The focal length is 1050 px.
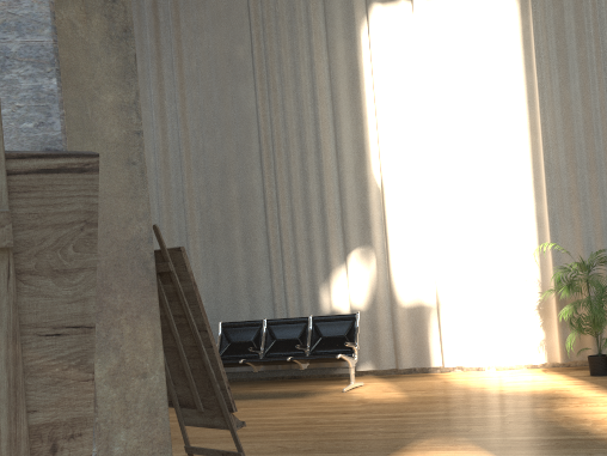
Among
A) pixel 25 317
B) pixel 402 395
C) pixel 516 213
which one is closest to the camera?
pixel 25 317

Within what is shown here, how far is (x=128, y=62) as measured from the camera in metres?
5.41

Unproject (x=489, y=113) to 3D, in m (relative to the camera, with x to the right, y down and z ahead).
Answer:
(2.14, -1.32, 12.06)

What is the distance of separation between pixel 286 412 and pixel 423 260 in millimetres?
3048

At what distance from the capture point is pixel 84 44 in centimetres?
509

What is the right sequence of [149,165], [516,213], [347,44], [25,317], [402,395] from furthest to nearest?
[149,165] → [347,44] → [516,213] → [402,395] → [25,317]

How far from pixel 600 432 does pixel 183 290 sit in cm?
346

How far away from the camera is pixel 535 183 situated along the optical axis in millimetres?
11853

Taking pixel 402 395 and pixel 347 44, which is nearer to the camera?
pixel 402 395

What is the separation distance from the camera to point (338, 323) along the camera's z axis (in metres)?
12.0

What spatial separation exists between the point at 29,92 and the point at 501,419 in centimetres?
584

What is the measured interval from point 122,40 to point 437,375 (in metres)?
7.77

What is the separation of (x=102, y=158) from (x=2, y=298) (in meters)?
3.78

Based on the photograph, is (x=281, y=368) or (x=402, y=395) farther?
(x=281, y=368)

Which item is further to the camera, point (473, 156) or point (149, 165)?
point (149, 165)

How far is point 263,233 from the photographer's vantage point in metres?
13.3

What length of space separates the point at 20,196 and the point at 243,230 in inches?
474

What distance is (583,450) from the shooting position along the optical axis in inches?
268

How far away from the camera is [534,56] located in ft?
38.6

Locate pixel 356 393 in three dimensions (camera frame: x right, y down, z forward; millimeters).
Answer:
(572, 1777, 11221)

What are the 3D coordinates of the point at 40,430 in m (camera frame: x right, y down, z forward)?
(-0.36, 0.28, 1.48)

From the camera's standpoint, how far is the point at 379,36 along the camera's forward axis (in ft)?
41.4

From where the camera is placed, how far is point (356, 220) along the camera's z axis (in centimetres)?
1276
